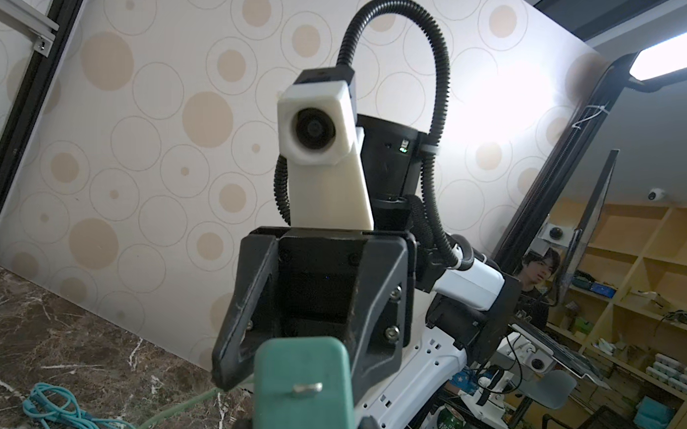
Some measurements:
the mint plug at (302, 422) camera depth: 3 inches
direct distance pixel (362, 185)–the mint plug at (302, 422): 5 inches
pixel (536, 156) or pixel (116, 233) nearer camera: pixel (116, 233)
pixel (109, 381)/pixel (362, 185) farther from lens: pixel (109, 381)
